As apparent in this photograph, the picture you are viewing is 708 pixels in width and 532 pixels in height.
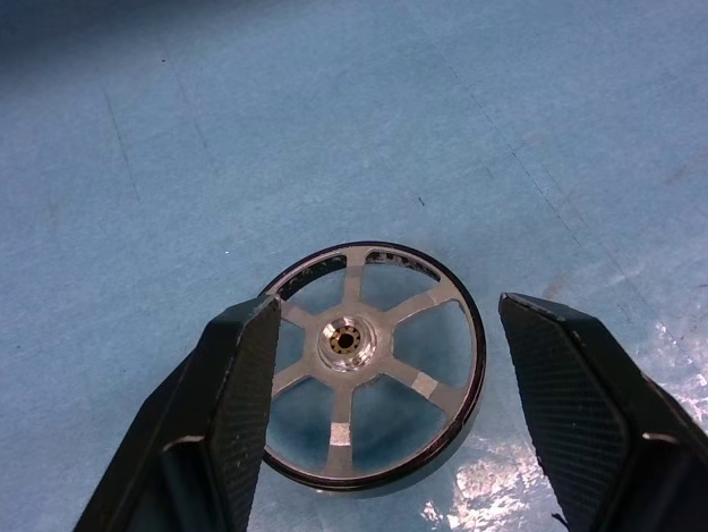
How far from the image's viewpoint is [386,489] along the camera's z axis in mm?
126

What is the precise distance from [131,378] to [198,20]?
0.646ft

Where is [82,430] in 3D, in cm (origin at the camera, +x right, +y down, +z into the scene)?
(-10.1, 6.1, 16.2)

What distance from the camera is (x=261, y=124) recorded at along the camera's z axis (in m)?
0.214

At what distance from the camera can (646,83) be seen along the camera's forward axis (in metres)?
0.215

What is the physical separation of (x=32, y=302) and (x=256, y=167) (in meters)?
0.111

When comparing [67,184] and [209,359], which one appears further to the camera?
[67,184]

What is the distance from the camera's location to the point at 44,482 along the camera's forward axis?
0.155m

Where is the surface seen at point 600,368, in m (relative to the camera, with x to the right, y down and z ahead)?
(0.038, 0.016, 0.068)

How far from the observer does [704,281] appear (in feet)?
0.571

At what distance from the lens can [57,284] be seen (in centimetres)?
18.6

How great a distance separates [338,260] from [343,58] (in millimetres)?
123

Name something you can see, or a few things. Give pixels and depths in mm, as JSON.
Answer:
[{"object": "rotor", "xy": [375, 363], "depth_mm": 135}]

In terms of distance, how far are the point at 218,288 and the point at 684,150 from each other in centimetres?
21.5

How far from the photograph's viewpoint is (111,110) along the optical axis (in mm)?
224

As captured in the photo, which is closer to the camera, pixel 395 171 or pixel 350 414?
pixel 350 414

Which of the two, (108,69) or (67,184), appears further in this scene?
(108,69)

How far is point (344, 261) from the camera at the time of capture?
0.541 feet
